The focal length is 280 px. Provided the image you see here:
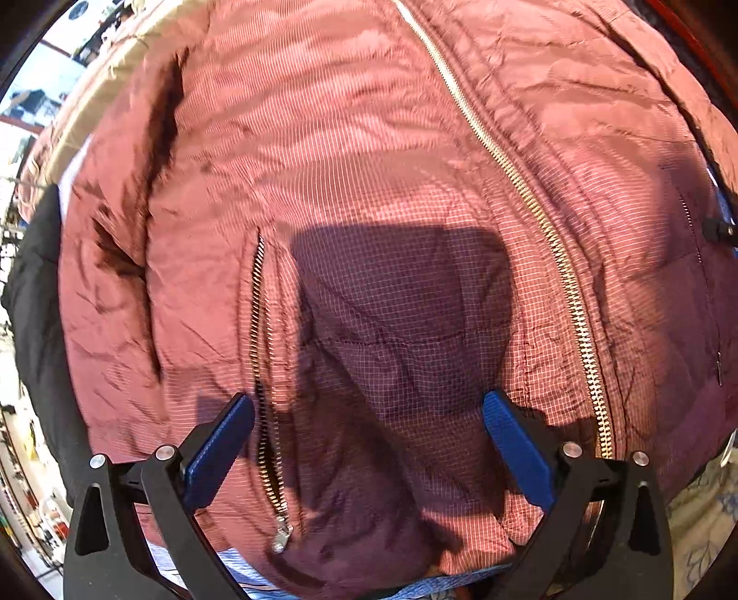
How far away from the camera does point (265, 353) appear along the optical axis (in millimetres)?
128

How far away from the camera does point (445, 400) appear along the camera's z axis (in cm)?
10.8

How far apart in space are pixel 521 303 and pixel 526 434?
59 millimetres

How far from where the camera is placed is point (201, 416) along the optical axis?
0.415ft

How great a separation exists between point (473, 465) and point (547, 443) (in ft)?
0.144

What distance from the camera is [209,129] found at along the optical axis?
15.6 cm

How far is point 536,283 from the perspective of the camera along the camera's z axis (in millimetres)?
111

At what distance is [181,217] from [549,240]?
21.9 cm

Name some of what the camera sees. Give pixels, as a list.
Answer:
- maroon jacket (369, 184)

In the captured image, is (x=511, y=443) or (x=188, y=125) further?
(x=188, y=125)

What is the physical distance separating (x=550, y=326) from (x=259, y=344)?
13.7cm

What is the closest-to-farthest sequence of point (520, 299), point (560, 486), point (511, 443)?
point (560, 486) < point (511, 443) < point (520, 299)

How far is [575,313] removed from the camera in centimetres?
10.4

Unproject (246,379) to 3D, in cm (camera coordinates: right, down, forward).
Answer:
(-6.0, 3.4, 12.7)

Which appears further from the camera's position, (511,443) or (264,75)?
(264,75)

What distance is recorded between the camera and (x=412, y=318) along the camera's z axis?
112mm

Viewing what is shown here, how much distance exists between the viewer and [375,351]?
0.379 feet

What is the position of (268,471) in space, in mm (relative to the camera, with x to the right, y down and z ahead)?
(-50, 80, 118)
